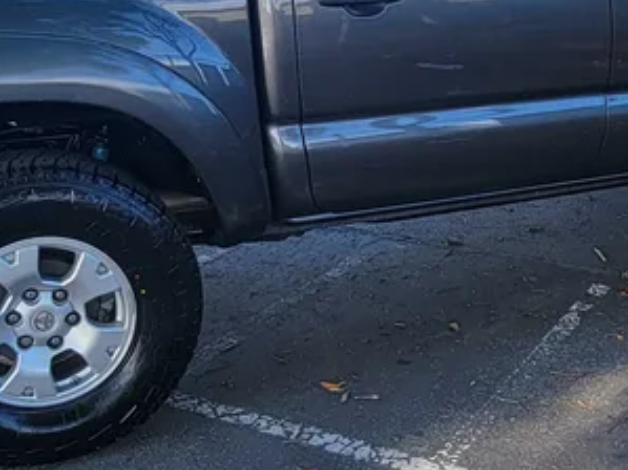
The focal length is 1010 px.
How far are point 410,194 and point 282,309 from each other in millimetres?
1032

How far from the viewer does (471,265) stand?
174 inches

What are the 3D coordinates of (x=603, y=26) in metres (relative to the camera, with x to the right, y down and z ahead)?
(0.97, -0.70, 3.28)

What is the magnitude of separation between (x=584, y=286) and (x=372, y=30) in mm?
1697

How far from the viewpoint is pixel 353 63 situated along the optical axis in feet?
9.88

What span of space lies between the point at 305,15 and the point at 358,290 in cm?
159

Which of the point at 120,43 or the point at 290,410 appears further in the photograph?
the point at 290,410

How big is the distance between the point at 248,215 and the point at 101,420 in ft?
2.35

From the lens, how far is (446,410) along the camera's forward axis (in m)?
3.25

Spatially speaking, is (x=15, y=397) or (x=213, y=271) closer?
(x=15, y=397)

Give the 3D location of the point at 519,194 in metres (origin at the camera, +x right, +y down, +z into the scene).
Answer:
(0.71, -0.14, 3.46)

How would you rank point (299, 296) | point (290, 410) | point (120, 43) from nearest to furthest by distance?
point (120, 43) → point (290, 410) → point (299, 296)

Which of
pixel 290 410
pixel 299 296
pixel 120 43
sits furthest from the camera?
pixel 299 296

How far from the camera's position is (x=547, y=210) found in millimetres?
5035

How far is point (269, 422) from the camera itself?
127 inches

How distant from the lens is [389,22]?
9.86 ft

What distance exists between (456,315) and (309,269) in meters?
0.81

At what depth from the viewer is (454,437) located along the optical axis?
3092mm

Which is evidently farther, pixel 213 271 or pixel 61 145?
pixel 213 271

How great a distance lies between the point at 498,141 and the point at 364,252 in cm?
148

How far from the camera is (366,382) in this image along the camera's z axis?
3456 millimetres

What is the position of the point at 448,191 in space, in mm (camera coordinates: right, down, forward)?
(445, -143, 3313)

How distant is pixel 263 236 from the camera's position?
3179 mm
